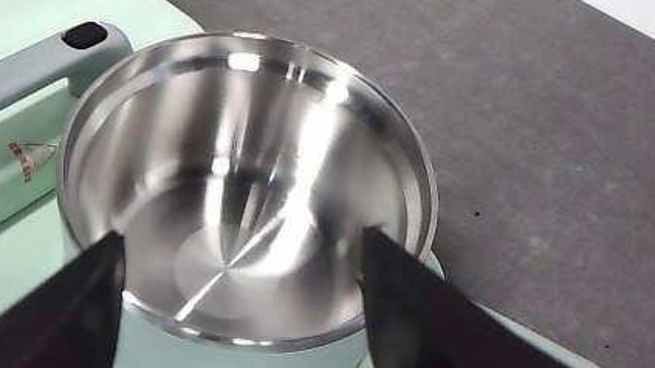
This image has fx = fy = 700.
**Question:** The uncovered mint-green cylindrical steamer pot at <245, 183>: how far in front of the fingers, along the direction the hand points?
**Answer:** 21.8cm

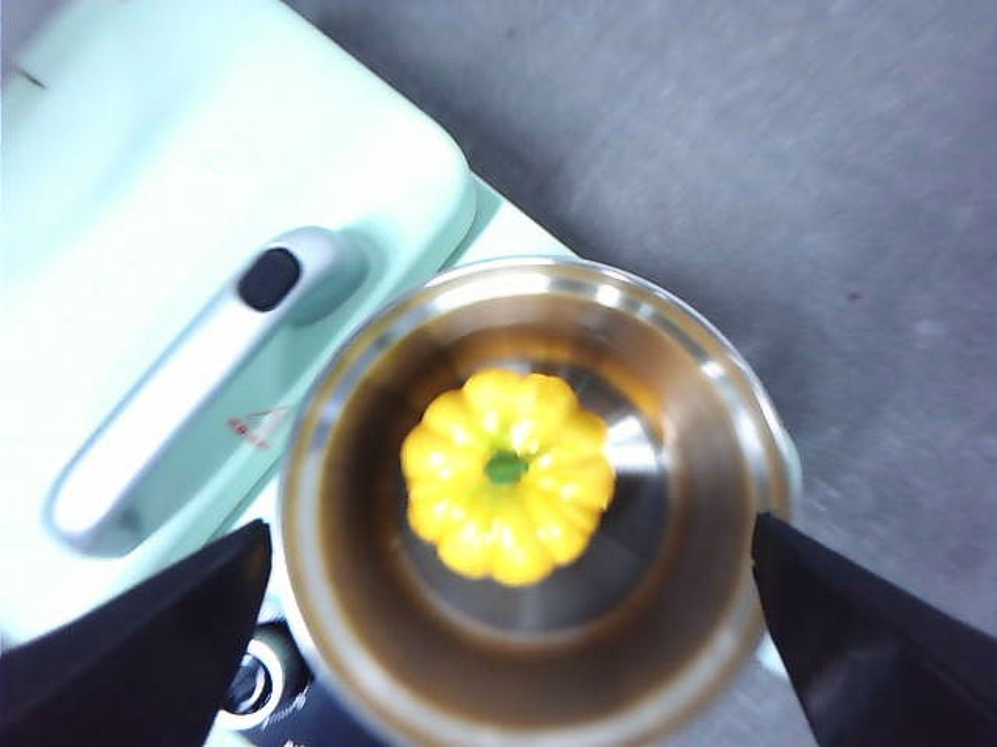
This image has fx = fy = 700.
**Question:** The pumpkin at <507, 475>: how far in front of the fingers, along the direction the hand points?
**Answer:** 10.8cm

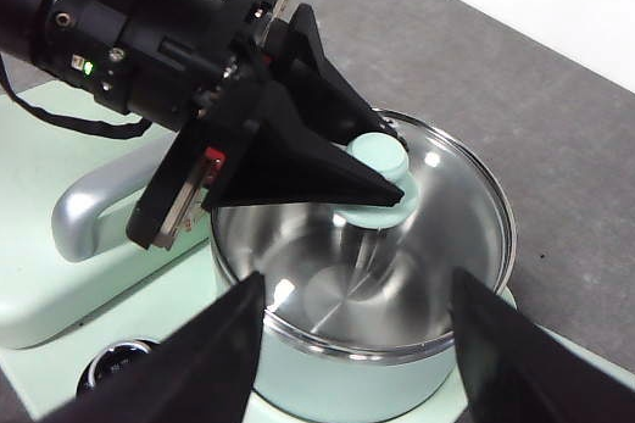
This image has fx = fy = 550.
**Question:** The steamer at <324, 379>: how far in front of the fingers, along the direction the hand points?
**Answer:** 9.6cm

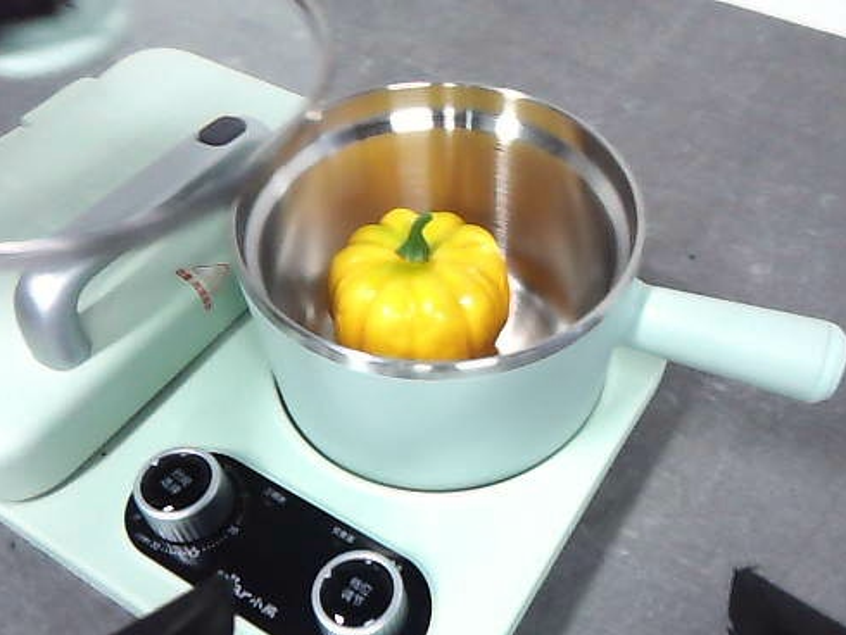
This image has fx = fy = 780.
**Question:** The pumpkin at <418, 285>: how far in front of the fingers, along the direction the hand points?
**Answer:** 21.5cm

